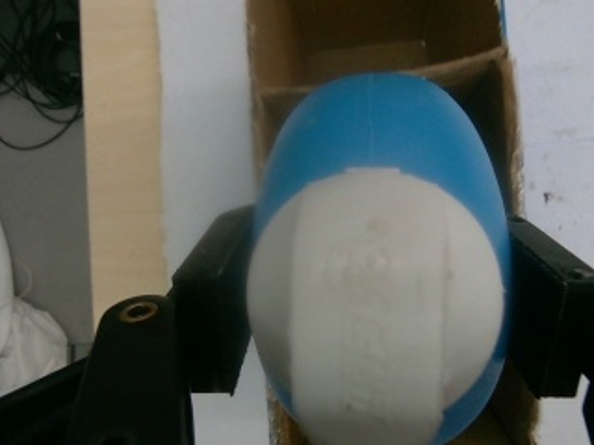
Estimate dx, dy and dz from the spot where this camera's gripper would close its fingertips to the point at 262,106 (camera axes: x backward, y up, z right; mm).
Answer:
(-43, 52, -31)

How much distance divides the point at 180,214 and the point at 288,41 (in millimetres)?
175

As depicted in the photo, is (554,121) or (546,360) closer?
(546,360)

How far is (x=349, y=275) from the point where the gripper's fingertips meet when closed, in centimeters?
5.4

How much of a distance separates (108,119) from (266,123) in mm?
276

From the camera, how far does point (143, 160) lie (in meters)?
0.37

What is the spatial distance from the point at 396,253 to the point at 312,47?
0.28 metres

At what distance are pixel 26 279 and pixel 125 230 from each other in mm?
984

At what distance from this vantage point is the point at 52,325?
43.75 inches

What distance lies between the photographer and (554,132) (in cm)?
28.6

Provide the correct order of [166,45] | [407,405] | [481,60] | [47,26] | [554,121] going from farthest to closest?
[47,26] > [166,45] > [554,121] > [481,60] > [407,405]

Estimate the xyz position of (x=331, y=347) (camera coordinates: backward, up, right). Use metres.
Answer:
(-0.061, -0.019, 0.005)

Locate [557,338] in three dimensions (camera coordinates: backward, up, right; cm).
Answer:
(-7.0, -2.1, 4.8)

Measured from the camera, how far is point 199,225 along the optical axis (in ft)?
1.13

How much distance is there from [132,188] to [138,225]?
34 mm

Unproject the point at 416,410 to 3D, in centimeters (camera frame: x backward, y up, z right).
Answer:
(-6.0, -2.9, 1.8)

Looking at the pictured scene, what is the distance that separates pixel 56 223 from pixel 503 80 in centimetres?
123.8

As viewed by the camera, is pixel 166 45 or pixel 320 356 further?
pixel 166 45

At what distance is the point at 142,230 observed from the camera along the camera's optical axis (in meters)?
0.36

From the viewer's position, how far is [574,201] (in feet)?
0.92

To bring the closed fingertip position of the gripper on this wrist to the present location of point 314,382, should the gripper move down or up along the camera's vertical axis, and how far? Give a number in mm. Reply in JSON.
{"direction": "down", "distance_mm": 17}

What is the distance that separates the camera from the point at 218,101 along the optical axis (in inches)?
13.59

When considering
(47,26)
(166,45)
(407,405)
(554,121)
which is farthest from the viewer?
(47,26)

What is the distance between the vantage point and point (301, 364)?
0.06 meters

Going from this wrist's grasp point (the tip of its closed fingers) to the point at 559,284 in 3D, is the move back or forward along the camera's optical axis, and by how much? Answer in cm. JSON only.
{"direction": "back", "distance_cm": 4.4}

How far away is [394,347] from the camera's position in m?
0.06

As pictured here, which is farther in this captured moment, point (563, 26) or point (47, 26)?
point (47, 26)
